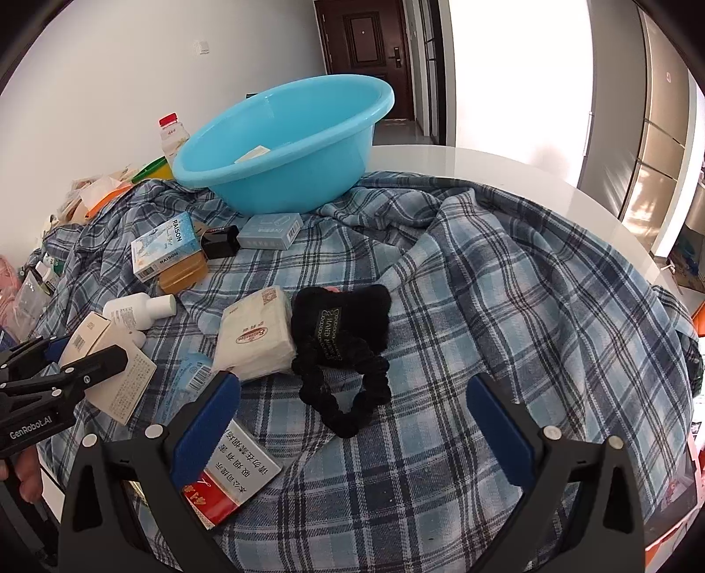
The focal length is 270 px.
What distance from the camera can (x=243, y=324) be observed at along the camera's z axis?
187 millimetres

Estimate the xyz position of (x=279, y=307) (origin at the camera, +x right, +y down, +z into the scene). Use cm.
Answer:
(-5.1, 0.9, 18.8)

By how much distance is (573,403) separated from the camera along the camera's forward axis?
4.64 inches

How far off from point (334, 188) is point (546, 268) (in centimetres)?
24.7

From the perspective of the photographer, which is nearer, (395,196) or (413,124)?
(395,196)

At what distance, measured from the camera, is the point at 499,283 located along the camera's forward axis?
19.7cm

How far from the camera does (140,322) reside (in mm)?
213

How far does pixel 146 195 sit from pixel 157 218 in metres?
0.092

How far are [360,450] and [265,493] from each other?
0.063m

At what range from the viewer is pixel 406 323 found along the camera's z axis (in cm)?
20.2

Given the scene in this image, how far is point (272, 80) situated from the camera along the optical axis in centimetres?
157.9

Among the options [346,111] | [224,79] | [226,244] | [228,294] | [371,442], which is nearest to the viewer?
[371,442]

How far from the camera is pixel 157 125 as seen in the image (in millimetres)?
719

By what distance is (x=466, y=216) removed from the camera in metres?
0.232

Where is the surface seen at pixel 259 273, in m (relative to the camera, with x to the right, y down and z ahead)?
(-0.094, -0.023, 0.266)

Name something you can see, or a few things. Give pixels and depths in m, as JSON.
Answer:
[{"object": "black scrunchie", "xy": [344, 348], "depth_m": 0.156}]

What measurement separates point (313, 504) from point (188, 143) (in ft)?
1.486

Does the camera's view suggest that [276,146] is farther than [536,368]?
Yes
